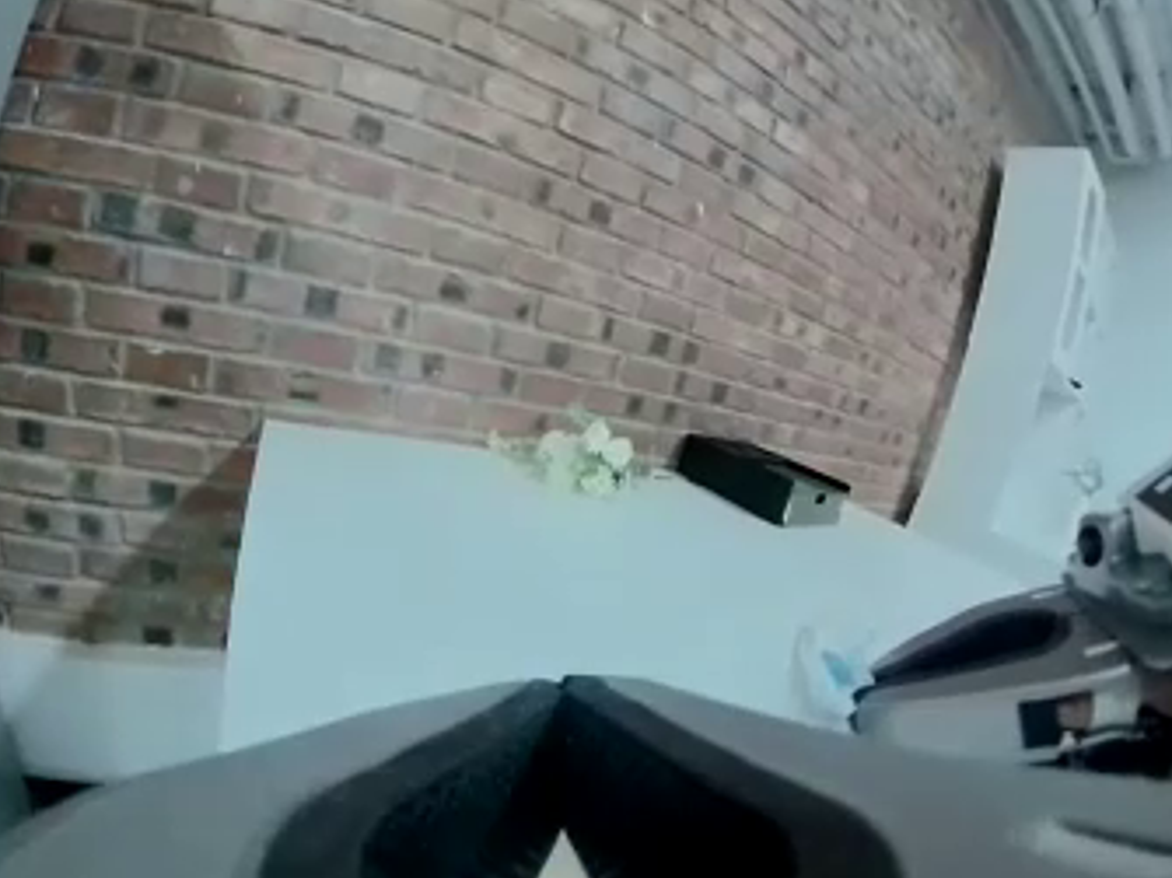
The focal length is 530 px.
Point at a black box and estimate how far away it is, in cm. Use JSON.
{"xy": [781, 491], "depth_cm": 82.6}
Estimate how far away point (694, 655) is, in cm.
40.5
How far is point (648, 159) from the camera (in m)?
0.809
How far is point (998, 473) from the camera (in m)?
1.312
